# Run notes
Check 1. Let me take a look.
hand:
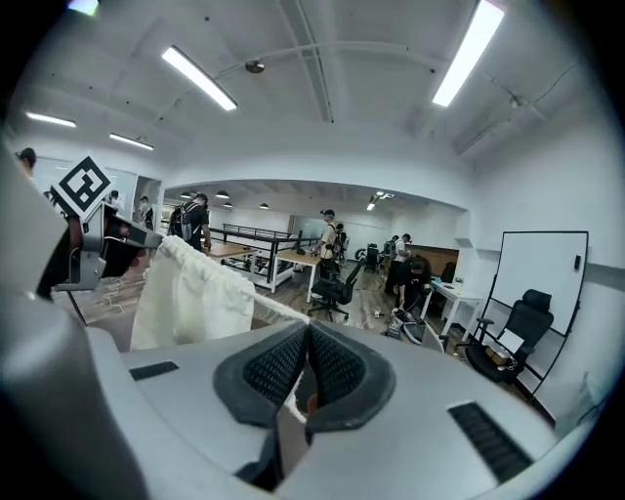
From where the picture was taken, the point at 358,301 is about 2.84 m away.
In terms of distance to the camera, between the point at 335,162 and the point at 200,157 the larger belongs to the point at 200,157.
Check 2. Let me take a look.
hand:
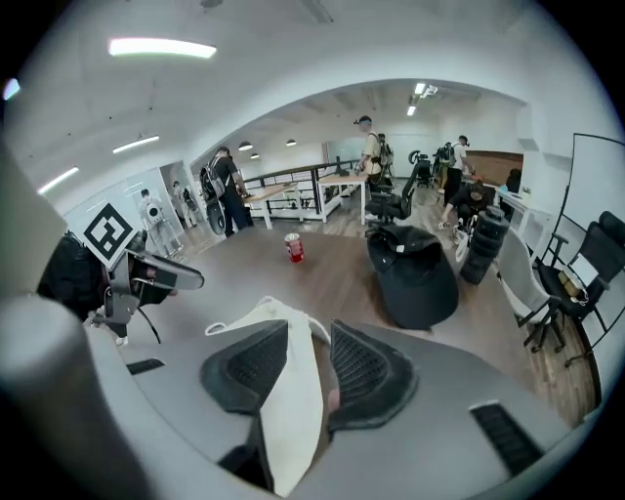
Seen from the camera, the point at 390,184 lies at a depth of 2.28 m.
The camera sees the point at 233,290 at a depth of 0.42 m.
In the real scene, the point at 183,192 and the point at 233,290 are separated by 5.45 m, point to point.
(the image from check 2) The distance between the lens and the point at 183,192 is 3.73 m.
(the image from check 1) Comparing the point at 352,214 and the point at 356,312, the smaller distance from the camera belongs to the point at 356,312.
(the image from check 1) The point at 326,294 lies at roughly 2.04 m from the camera.
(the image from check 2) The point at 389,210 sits 1.69 m from the camera.
